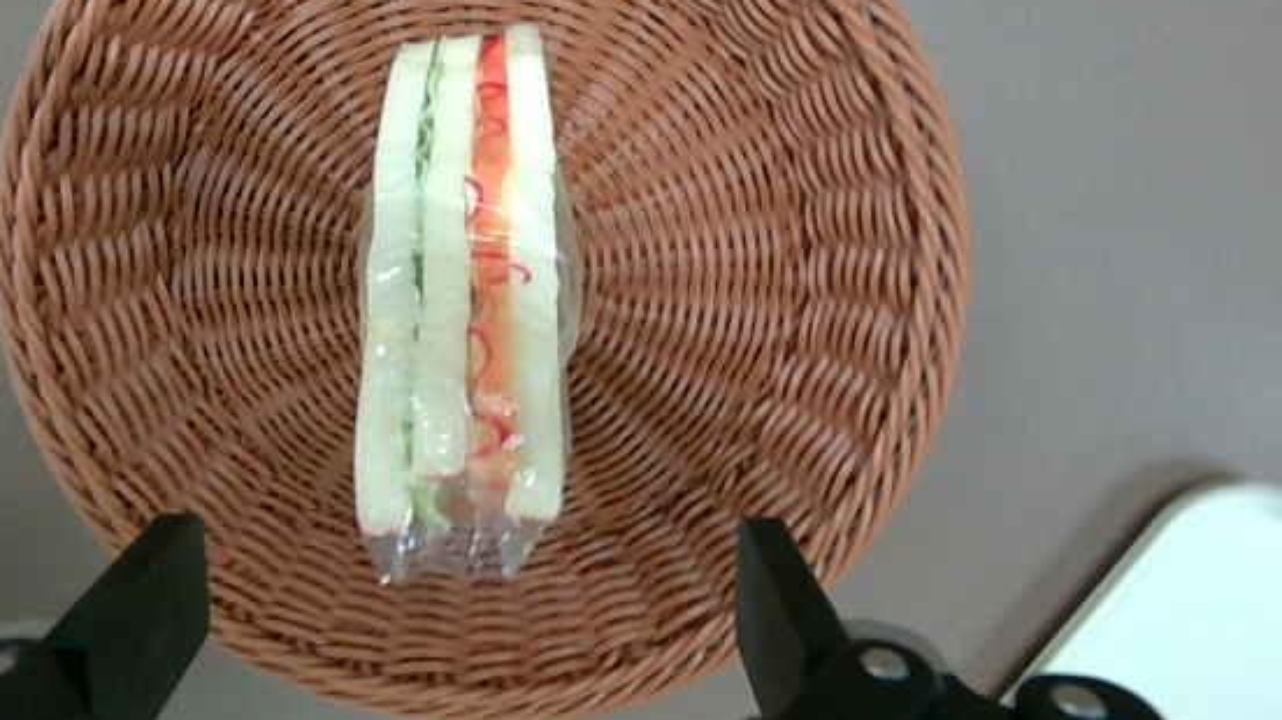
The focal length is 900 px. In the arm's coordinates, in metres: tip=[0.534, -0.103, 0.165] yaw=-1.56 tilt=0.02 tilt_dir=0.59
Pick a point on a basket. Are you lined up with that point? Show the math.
Basket: at (758, 154)
Spot straight below the gripper: (492, 442)
Error right in the image: about 0.085 m
Error up in the image: about 0.059 m
Image right, in the arm's axes = (cos(yaw), sin(yaw)) = (cos(-1.56), sin(-1.56)) = (0.011, -1.000)
Image up, in the arm's axes = (-sin(yaw), cos(yaw)) = (1.000, 0.011)
Move = error right * image right + error up * image up = 0.085 * (0.011, -1.000) + 0.059 * (1.000, 0.011) = (0.060, -0.084) m
Target = tip + move = (0.534, -0.103) + (0.060, -0.084) = (0.594, -0.187) m
Length of the move = sqrt(0.060^2 + (-0.084)^2) = 0.103 m
Lined up (within 0.02 m)? 0.103 >= 0.02, so no
